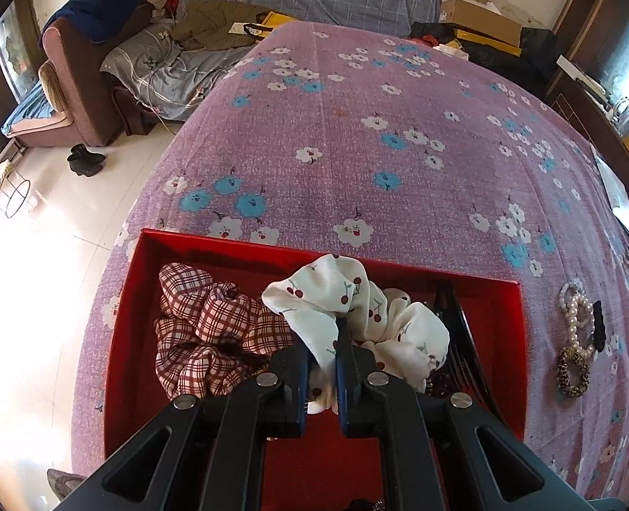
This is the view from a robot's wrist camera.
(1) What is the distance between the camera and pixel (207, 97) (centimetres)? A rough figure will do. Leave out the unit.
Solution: 24
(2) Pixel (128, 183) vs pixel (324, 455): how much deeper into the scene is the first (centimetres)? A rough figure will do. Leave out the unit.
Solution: 98
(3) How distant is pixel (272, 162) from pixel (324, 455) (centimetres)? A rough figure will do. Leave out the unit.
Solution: 20
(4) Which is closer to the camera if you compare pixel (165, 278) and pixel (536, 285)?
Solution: pixel (165, 278)
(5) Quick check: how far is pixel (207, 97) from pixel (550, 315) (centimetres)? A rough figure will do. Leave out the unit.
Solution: 41
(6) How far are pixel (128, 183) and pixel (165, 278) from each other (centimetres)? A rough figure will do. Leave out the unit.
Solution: 137
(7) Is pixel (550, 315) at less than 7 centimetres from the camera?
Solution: no
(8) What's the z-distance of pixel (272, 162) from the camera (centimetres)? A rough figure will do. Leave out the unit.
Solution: 20
